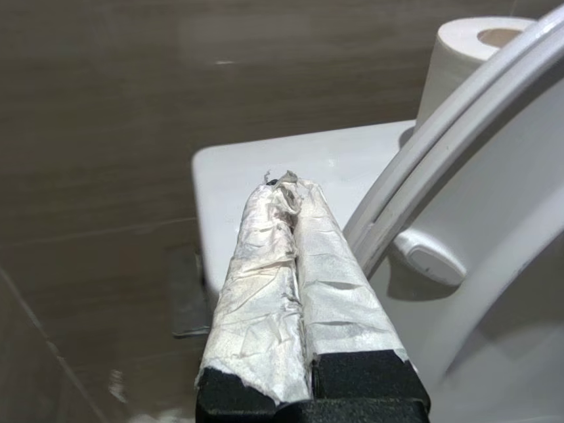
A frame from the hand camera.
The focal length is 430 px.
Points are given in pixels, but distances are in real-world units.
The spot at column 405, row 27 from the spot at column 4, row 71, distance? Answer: I get 16.6 in.
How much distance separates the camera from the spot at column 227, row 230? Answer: About 12.0 in from the camera.
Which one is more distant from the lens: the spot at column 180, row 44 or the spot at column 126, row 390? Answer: That would be the spot at column 126, row 390.
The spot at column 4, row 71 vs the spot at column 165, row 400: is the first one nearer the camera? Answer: Yes.
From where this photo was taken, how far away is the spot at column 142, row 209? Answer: Roughly 21.4 in from the viewpoint.
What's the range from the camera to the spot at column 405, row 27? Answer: The depth is 19.0 in.
